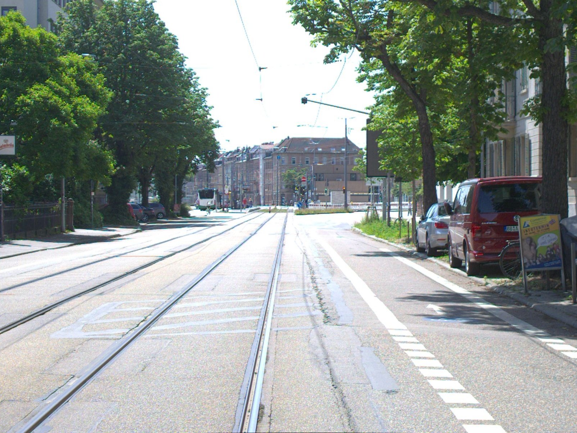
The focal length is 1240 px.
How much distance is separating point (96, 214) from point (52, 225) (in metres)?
14.3

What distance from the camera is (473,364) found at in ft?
39.1

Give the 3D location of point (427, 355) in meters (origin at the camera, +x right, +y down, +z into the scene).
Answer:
(1.41, 1.41, 12.59)

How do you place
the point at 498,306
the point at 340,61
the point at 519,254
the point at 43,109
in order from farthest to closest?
the point at 43,109 → the point at 340,61 → the point at 519,254 → the point at 498,306

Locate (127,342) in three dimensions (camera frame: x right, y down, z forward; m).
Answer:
(-1.72, 1.34, 13.27)

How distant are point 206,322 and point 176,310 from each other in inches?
77.8

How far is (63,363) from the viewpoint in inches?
456

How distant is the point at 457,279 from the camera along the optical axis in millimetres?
26158

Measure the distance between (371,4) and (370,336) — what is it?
24255 mm

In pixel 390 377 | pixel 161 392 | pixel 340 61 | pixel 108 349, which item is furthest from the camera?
pixel 340 61

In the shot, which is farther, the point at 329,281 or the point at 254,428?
the point at 329,281

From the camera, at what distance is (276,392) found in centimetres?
996

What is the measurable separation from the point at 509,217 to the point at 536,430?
1630 centimetres

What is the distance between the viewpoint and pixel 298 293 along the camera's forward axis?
2091 centimetres

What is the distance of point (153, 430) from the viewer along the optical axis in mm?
8214

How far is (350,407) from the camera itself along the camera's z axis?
9.14m

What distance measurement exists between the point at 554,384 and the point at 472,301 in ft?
30.1

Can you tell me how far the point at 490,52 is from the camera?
1200 inches

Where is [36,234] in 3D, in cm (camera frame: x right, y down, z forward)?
(-1085, 75, 5332)

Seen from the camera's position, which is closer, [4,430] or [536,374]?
[4,430]

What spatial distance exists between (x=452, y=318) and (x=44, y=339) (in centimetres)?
612

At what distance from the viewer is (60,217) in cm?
5897

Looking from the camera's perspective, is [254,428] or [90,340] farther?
[90,340]
